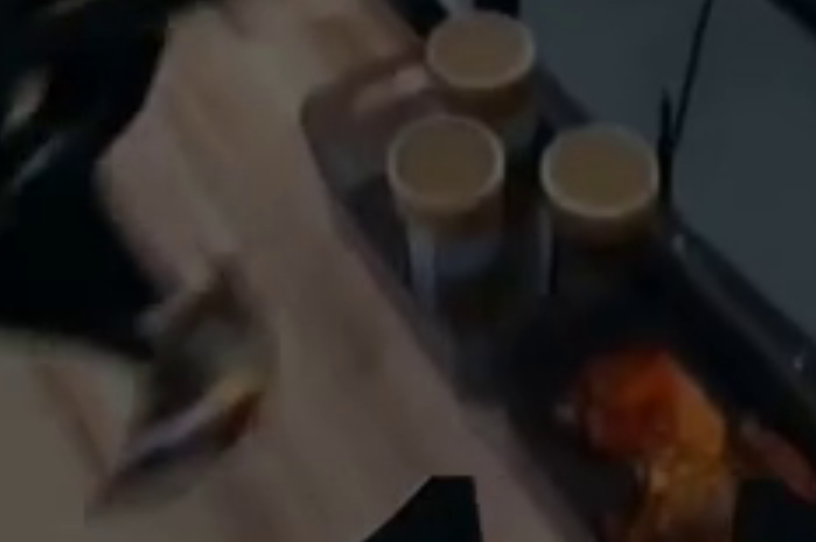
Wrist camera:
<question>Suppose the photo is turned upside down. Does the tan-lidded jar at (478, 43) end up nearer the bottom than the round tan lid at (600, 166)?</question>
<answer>yes</answer>
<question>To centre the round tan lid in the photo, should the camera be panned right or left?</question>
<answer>right</answer>
